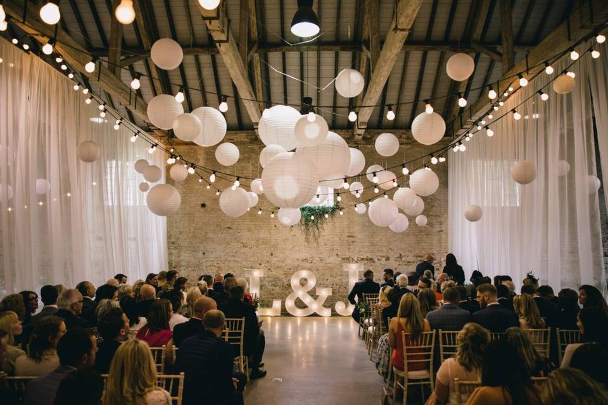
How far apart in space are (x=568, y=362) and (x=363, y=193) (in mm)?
9473

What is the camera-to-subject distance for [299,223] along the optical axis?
12547mm

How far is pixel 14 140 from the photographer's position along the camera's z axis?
6570mm

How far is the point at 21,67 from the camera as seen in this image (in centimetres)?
688

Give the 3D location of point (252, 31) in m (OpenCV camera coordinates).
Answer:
(-1.01, -3.35, 9.30)

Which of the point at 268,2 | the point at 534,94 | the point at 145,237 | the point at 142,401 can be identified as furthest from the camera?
the point at 145,237

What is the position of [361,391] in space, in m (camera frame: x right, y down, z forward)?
(0.69, 2.25, 5.64)

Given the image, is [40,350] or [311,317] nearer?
[40,350]

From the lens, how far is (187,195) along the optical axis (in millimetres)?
12852

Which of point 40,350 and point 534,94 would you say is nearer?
point 40,350

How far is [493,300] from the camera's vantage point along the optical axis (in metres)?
4.98

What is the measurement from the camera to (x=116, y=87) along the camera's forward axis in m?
8.66

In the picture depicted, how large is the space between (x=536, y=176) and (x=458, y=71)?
249cm

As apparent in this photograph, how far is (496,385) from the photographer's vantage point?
8.02 ft

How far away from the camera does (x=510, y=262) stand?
872 cm

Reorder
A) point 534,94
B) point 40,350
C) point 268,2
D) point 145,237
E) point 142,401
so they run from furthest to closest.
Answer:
1. point 145,237
2. point 268,2
3. point 534,94
4. point 40,350
5. point 142,401

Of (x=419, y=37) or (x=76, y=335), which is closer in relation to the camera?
(x=76, y=335)

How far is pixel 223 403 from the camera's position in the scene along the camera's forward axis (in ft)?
10.8

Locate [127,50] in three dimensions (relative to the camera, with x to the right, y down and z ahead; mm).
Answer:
(-3520, -3027, 9461)

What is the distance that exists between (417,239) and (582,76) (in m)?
6.53

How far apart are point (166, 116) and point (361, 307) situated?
16.1 feet

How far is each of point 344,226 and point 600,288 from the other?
6928 mm

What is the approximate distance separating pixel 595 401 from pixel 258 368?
202 inches
